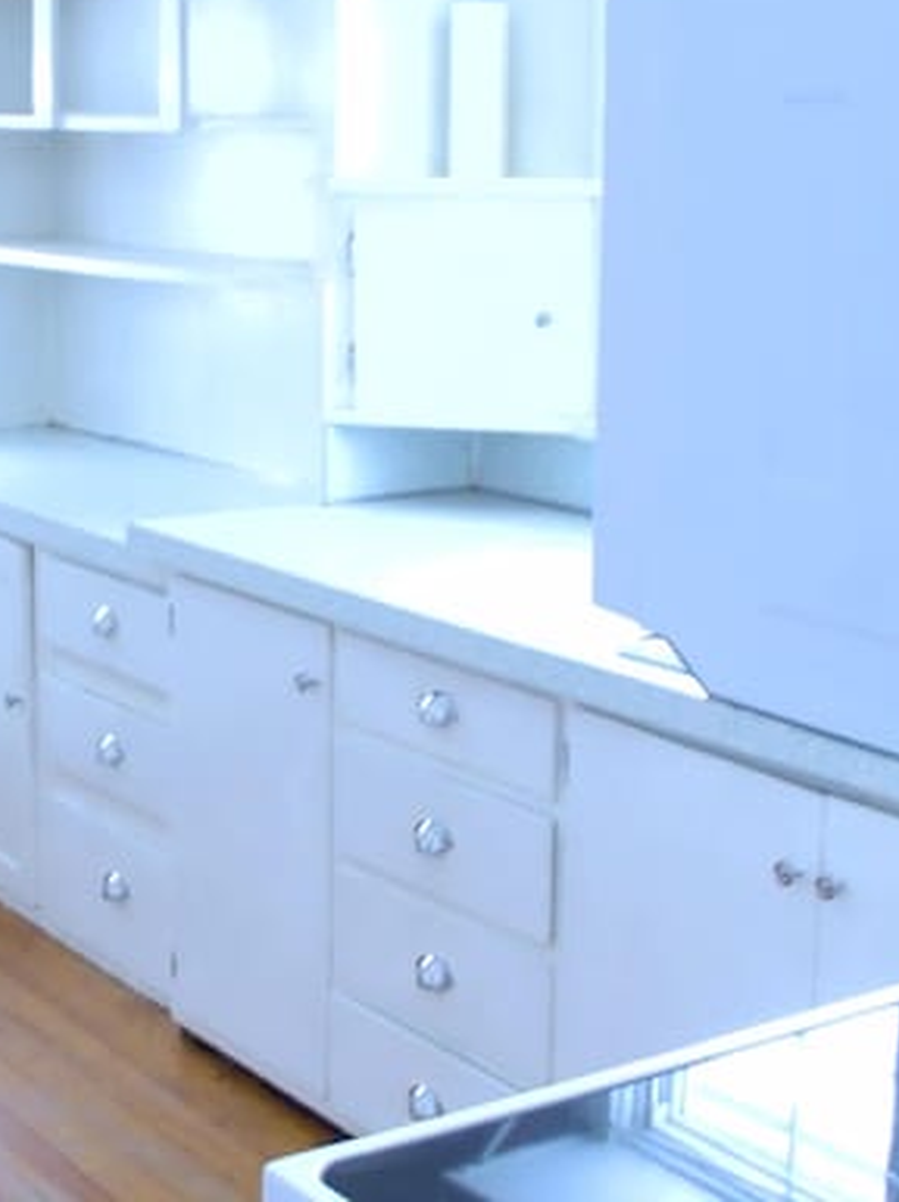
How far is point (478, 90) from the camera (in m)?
3.80
